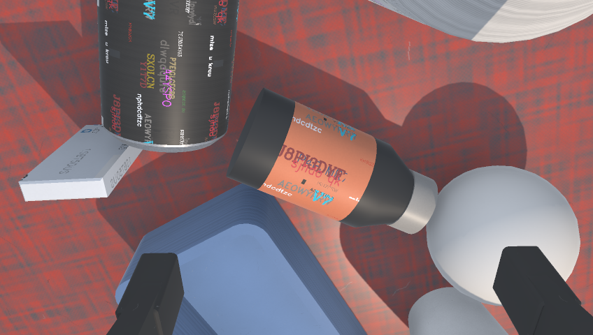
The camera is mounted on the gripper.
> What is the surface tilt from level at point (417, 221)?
9°
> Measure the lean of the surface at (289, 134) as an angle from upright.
53°
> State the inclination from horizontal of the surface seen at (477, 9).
60°
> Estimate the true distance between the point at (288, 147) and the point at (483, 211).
8.9 cm
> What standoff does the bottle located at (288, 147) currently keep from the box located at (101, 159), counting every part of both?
4.1 cm
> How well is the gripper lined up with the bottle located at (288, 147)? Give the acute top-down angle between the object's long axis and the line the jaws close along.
26°
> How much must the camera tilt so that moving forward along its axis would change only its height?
25°
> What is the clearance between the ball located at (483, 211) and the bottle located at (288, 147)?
0.4 cm
